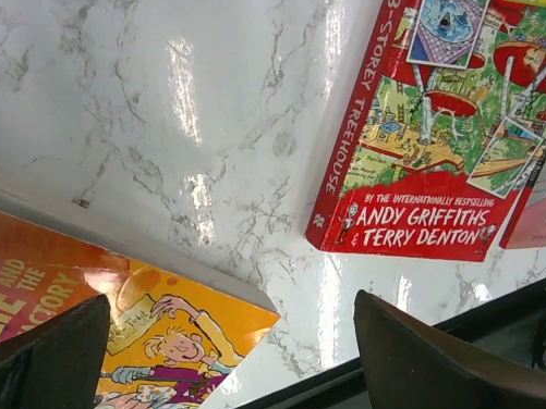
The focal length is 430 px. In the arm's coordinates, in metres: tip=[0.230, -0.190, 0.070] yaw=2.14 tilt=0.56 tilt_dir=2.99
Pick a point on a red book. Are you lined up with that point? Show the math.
Red book: at (440, 141)
Where the gripper would land: (179, 235)
Gap right in the picture ≈ 0.135 m
Gap up in the picture ≈ 0.036 m
Picture right, in the arm's axes = (cos(yaw), sin(yaw)) = (cos(2.14), sin(2.14)) = (-0.539, 0.842)
Picture up, in the arm's axes = (-sin(yaw), cos(yaw)) = (-0.842, -0.539)
Move = gap right × picture right + gap up × picture up = 0.135 × (-0.539, 0.842) + 0.036 × (-0.842, -0.539) = (-0.103, 0.094) m
New position = tip + move = (0.230, -0.190) + (-0.103, 0.094) = (0.127, -0.096) m
Distance to move = √((-0.103)² + 0.094²) = 0.139 m
Lined up (within 0.02 m)? 0.139 ≥ 0.02, so no
